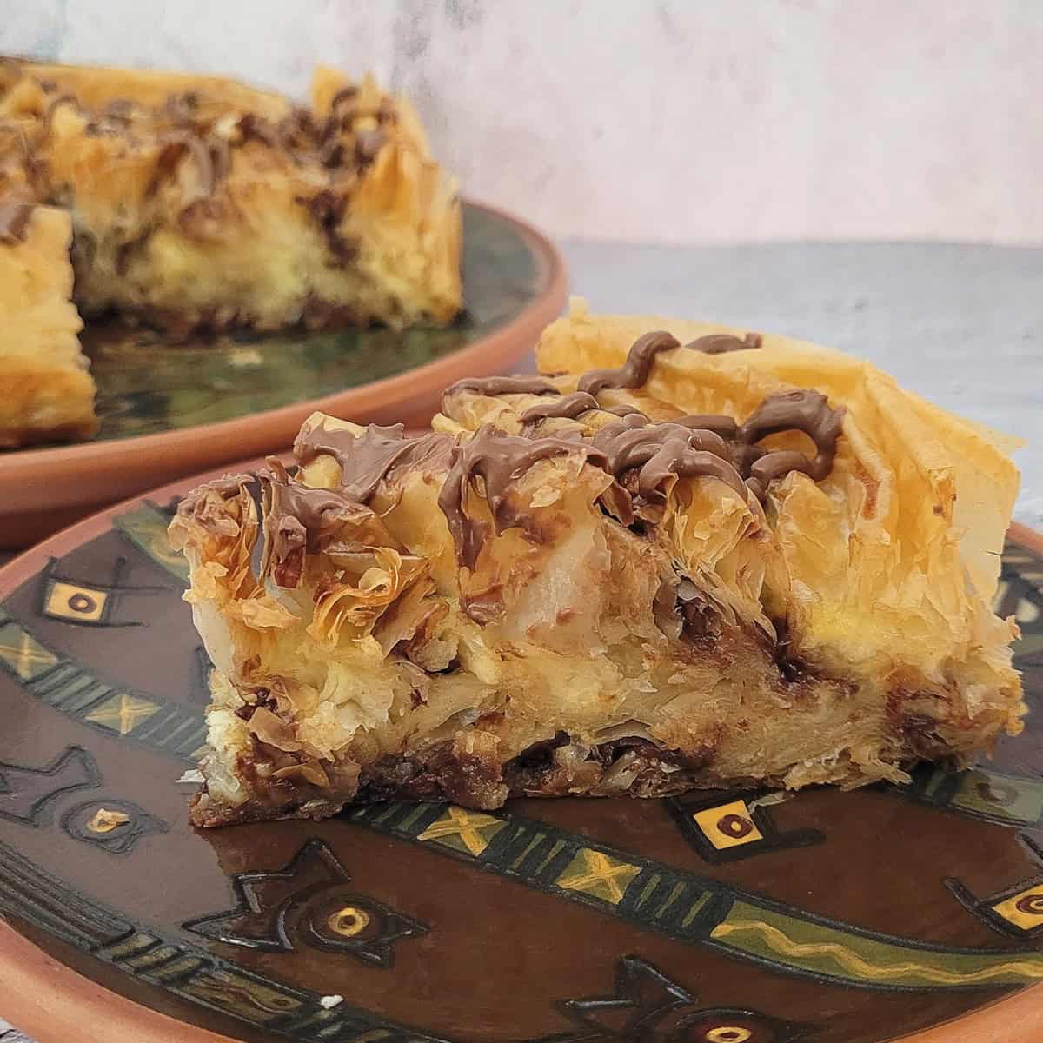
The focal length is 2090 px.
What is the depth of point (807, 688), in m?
0.303
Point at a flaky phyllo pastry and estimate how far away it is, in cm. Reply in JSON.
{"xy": [608, 585], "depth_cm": 29.2}
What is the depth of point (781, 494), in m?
0.303
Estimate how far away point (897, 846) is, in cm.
28.7
